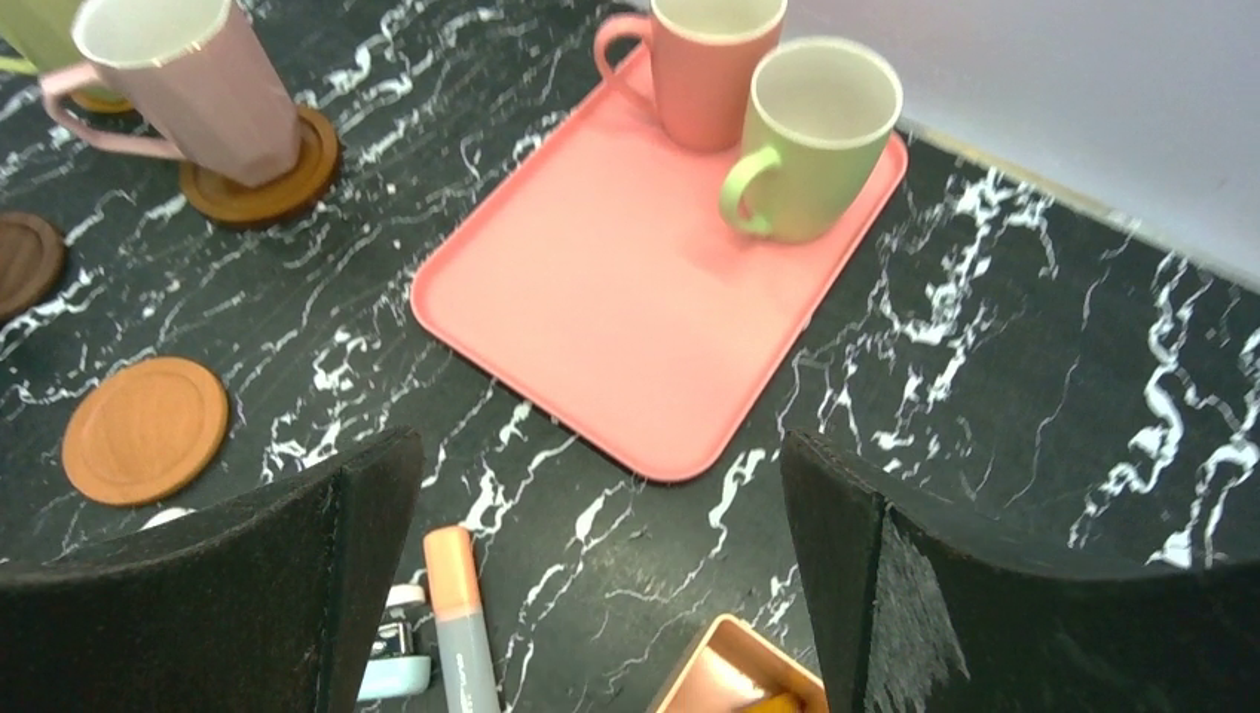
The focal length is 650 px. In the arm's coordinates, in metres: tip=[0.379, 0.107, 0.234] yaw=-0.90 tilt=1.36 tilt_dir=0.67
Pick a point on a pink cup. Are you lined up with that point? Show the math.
Pink cup: pixel (220, 82)
Going straight down, the gripper lands at: (619, 587)
Gap right in the image: about -0.224 m
Gap up in the image: about 0.261 m
Image right, in the arm's axes = (cos(yaw), sin(yaw)) = (cos(-0.90), sin(-0.90)) = (0.622, -0.783)
Image up, in the arm's axes = (-sin(yaw), cos(yaw)) = (0.783, 0.622)
Move = gap right * image right + gap up * image up = -0.224 * (0.622, -0.783) + 0.261 * (0.783, 0.622) = (0.065, 0.338) m
Target = tip + move = (0.379, 0.107) + (0.065, 0.338) = (0.444, 0.445) m
Distance to move = sqrt(0.065^2 + 0.338^2) = 0.344 m
Lined up (within 0.02 m)? 0.344 >= 0.02, so no
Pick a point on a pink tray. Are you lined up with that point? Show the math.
Pink tray: pixel (627, 311)
Going straight down, the gripper lands at: (619, 587)
Gap right in the image: about 0.006 m
Gap up in the image: about 0.165 m
Image right, in the arm's axes = (cos(yaw), sin(yaw)) = (cos(-0.90), sin(-0.90)) = (0.622, -0.783)
Image up, in the arm's axes = (-sin(yaw), cos(yaw)) = (0.783, 0.622)
Move = gap right * image right + gap up * image up = 0.006 * (0.622, -0.783) + 0.165 * (0.783, 0.622) = (0.133, 0.098) m
Target = tip + move = (0.379, 0.107) + (0.133, 0.098) = (0.512, 0.205) m
Distance to move = sqrt(0.133^2 + 0.098^2) = 0.165 m
Lined up (within 0.02 m)? 0.165 >= 0.02, so no
